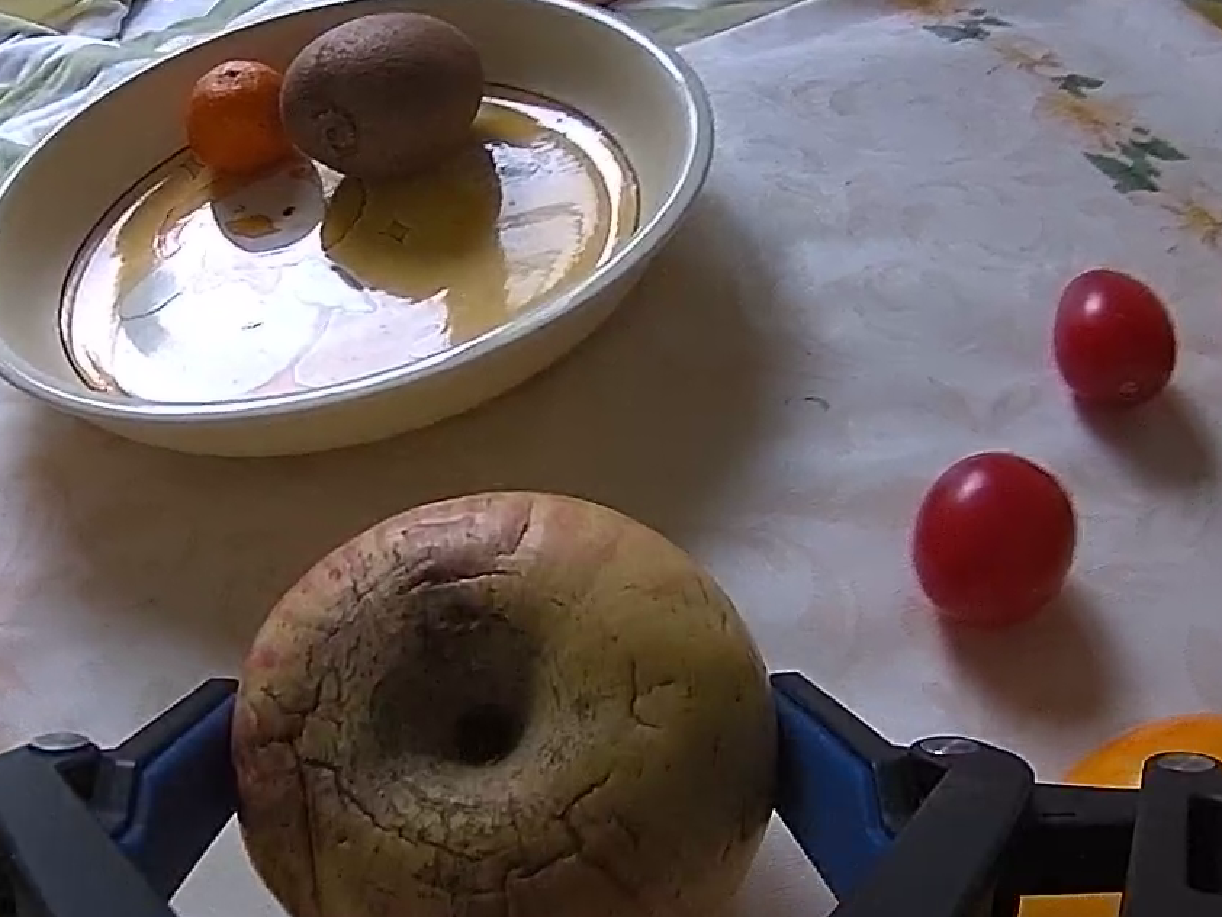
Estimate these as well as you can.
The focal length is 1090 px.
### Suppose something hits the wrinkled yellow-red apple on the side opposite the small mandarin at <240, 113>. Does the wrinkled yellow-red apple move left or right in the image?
Left

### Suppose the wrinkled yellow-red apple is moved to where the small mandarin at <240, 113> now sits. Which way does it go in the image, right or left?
Left

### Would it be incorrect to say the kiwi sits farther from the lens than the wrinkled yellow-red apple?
No

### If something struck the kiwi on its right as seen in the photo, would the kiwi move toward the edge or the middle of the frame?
The edge

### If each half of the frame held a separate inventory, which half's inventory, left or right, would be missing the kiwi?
Right

